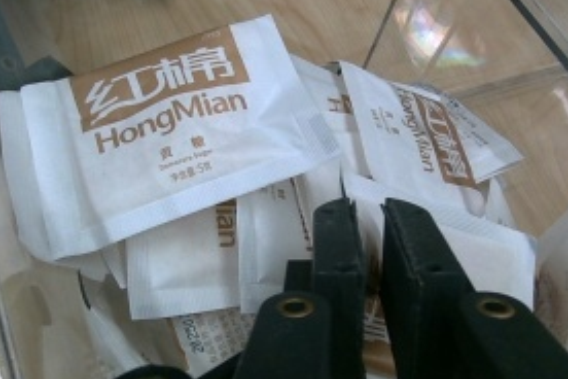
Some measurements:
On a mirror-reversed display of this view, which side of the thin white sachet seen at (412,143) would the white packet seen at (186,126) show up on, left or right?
Right.
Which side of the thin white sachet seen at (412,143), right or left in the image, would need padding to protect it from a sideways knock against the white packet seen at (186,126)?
Left.
